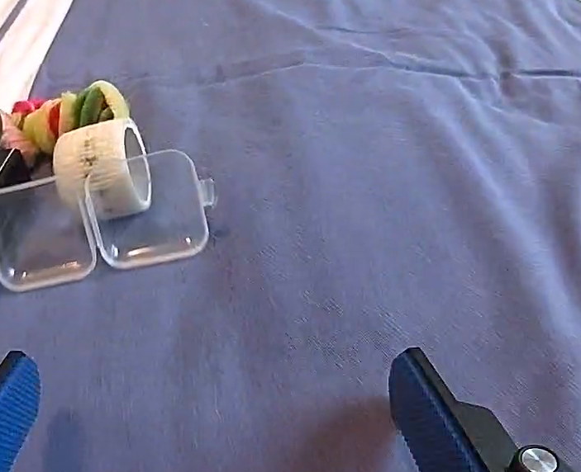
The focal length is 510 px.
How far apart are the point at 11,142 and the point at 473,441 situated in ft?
0.646

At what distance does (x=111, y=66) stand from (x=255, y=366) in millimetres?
191

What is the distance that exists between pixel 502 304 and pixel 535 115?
0.448ft

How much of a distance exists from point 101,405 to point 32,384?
0.070ft

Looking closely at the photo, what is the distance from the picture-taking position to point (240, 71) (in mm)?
240

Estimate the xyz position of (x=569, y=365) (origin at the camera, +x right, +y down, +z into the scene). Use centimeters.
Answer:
(8.3, 3.7, 12.9)

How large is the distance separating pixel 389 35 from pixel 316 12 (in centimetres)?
4.9

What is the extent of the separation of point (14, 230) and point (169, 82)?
0.367 feet

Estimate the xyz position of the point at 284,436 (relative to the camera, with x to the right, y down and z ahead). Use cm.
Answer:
(0.0, 4.9, 11.8)

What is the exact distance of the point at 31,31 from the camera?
0.953ft

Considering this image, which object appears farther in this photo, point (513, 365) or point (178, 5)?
point (178, 5)

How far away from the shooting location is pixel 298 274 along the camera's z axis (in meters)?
0.152

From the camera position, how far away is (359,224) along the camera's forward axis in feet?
0.548

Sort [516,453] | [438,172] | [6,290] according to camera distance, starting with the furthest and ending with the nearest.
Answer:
[438,172] > [6,290] > [516,453]

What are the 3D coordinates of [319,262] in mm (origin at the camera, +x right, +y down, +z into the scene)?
(9, 8, 156)

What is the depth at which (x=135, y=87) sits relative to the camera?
0.232 meters

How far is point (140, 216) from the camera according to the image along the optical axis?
170mm

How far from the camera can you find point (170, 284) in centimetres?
15.0

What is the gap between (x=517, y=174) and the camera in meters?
0.193

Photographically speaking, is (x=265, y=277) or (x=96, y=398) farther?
(x=265, y=277)

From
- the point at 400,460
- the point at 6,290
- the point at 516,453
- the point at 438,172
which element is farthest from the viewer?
the point at 438,172

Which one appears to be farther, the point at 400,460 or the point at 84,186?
the point at 84,186

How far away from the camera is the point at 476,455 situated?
0.250 ft
